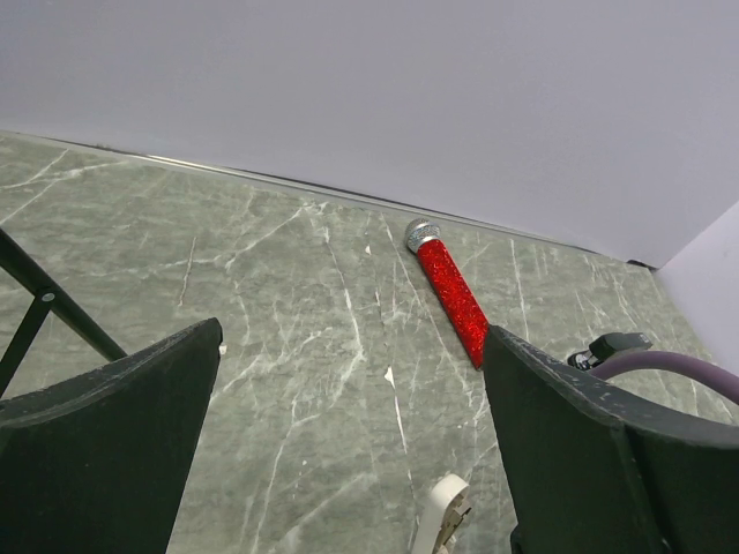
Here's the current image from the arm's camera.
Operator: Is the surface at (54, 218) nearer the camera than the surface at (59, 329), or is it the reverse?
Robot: The closer one is the surface at (59, 329).
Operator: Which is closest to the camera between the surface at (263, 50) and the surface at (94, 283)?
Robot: The surface at (94, 283) is in front.
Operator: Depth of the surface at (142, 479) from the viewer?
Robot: It's 3.9in away.
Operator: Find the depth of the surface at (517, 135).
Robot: That's 26.1in.
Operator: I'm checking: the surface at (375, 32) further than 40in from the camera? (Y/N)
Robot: N
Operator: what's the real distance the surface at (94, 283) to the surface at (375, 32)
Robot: ~16.6in
